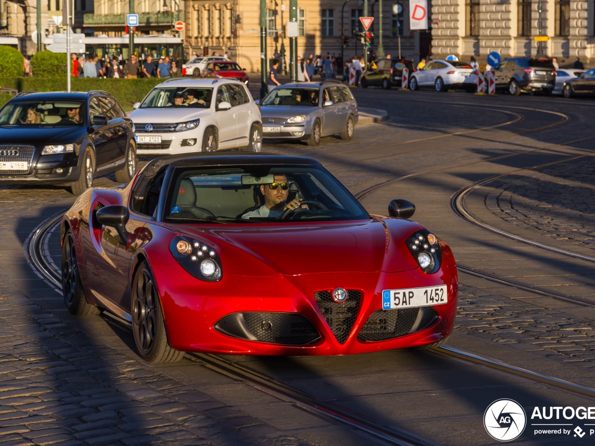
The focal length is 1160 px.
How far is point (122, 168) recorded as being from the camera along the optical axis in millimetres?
19319

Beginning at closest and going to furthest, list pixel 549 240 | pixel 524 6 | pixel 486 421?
pixel 486 421 < pixel 549 240 < pixel 524 6

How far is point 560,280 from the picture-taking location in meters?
10.2

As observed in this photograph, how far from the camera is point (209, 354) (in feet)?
23.4

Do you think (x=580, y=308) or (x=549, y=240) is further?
(x=549, y=240)

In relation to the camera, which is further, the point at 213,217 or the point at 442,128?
the point at 442,128

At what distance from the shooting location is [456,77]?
169 ft

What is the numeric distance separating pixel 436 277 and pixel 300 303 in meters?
0.94

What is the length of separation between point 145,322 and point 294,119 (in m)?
19.5

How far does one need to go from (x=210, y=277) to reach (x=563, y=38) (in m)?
57.4

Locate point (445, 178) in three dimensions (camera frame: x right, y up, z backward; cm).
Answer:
(251, 75, -1963)

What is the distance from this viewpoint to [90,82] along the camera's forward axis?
35.9 metres

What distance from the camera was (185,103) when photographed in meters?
23.2

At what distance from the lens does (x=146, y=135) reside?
873 inches

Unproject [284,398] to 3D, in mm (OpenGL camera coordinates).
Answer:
(-69, -925, -6095)

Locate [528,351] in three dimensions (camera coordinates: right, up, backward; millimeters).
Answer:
(1451, -806, -7268)

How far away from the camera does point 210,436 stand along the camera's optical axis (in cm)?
537

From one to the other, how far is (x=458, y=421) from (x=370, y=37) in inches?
2712

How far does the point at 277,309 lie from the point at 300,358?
724mm

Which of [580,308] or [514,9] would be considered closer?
[580,308]

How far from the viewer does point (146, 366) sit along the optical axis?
6.87 meters

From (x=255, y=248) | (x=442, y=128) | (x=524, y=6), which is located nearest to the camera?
(x=255, y=248)

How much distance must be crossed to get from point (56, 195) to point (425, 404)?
502 inches
